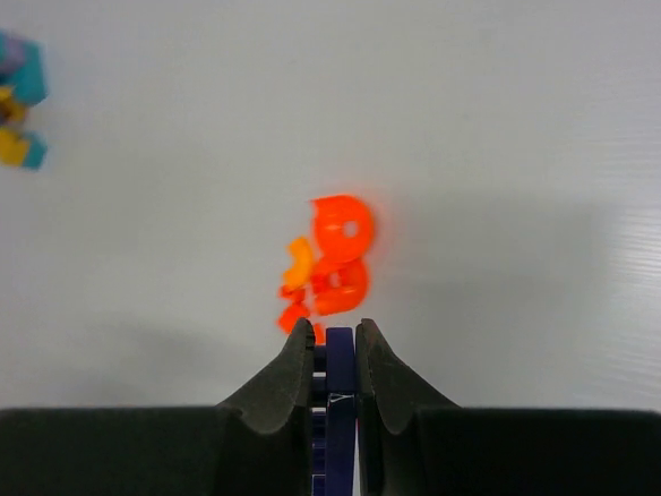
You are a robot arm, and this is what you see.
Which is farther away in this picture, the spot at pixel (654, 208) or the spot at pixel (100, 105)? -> spot at pixel (100, 105)
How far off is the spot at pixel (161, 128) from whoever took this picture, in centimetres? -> 42.9
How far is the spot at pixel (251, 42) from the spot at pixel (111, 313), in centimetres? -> 30.4
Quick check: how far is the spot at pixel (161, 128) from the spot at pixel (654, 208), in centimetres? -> 39.9
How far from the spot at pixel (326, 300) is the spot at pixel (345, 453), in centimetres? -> 22.0
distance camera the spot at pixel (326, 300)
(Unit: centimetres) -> 33.3
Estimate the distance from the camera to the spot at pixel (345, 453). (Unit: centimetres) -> 11.3
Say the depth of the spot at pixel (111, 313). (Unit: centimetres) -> 46.7
